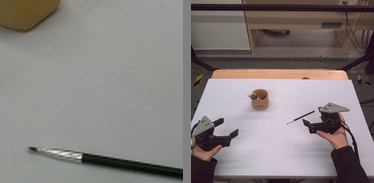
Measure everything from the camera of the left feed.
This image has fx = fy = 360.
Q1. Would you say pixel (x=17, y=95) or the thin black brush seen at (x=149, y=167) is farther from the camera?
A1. From the camera's viewpoint, the farther of pixel (x=17, y=95) and the thin black brush seen at (x=149, y=167) is pixel (x=17, y=95).

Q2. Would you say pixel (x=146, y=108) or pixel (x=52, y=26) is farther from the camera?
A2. From the camera's viewpoint, the farther of pixel (x=146, y=108) and pixel (x=52, y=26) is pixel (x=52, y=26).

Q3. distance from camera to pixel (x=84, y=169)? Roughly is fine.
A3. Looking through the camera, pixel (x=84, y=169) is about 22 cm away.

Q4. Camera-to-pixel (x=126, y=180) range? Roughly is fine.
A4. Relative to the camera, pixel (x=126, y=180) sits at a depth of 21 cm.

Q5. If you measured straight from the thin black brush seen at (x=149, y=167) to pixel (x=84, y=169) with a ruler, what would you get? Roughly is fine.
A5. The distance from the thin black brush seen at (x=149, y=167) to pixel (x=84, y=169) is 4 cm.

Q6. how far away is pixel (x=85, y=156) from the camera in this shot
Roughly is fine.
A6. The camera depth at pixel (x=85, y=156) is 22 cm.

